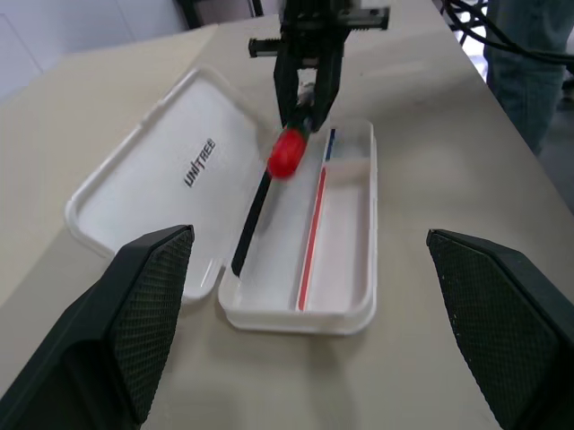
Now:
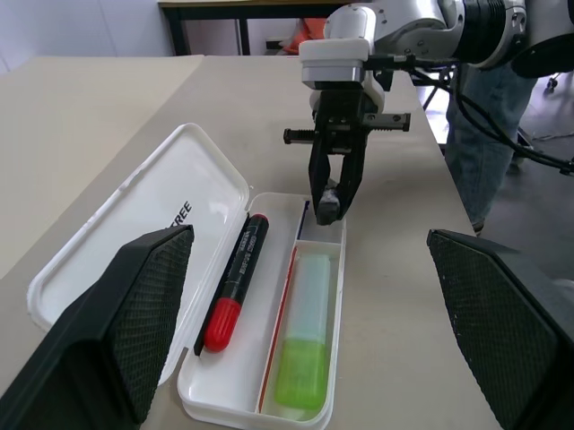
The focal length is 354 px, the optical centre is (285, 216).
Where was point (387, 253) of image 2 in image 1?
[420, 162]
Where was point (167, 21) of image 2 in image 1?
[179, 4]
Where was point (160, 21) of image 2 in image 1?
[173, 5]
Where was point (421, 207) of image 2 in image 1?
[454, 116]
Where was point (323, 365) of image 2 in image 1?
[362, 265]
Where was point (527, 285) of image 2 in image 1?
on the gripper
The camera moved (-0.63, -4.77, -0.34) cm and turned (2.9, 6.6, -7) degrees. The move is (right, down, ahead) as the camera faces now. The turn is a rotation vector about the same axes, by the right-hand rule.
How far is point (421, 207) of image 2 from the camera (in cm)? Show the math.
Same point in image 1: (454, 116)
Lens distortion: small
Without the rotation = (454, 116) rotated by (-2.9, -6.6, 7) degrees = (414, 157)
Parallax in y = 157 − 207 = -50 px
Pixels from centre = 157 − 216 = -59 px
Depth = (focal length × move down − pixels from centre × move ahead) ÷ parallax = (354 × (-4.77) − (-59) × (-0.34)) ÷ (-50) = (-1688.58 − 20.06) ÷ (-50) = -1708.64 ÷ (-50) = 34.2 cm
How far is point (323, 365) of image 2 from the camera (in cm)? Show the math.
Same point in image 1: (362, 265)
Lens distortion: small
Without the rotation = (362, 265) rotated by (-2.9, -6.6, 7) degrees = (313, 289)
Parallax in y = 289 − 365 = -76 px
Pixels from centre = 289 − 216 = 73 px
Depth = (focal length × move down − pixels from centre × move ahead) ÷ parallax = (354 × (-4.77) − 73 × (-0.34)) ÷ (-76) = (-1688.58 − (-24.82)) ÷ (-76) = -1663.76 ÷ (-76) = 21.9 cm
